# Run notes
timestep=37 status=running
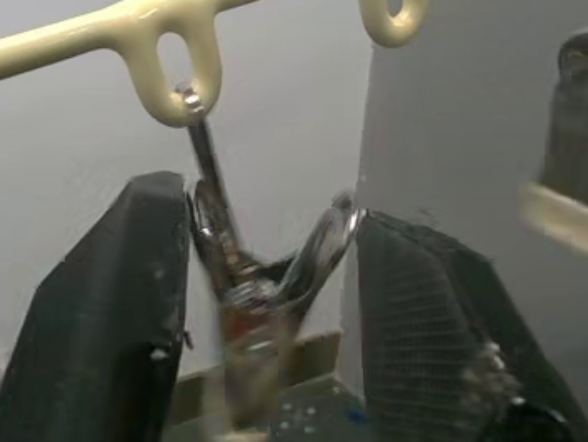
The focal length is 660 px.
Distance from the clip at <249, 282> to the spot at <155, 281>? 3.3 cm
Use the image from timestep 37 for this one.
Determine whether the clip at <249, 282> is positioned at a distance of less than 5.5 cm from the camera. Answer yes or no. No
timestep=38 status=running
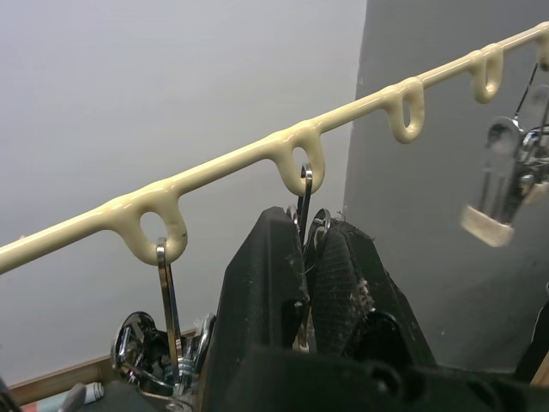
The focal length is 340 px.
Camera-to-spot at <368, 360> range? 6.4 cm
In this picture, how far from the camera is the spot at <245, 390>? 5.0 cm
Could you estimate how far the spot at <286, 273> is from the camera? 6.7 cm
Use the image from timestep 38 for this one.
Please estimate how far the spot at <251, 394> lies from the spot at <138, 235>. 6.5 cm
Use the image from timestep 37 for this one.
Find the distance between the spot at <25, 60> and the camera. 11.2 cm
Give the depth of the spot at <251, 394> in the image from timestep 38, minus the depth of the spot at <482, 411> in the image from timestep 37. -2.0 cm
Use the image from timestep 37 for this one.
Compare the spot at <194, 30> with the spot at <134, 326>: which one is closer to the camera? The spot at <134, 326>
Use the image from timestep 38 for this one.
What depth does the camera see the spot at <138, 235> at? 9.9 cm
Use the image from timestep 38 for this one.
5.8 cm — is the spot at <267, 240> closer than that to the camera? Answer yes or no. No
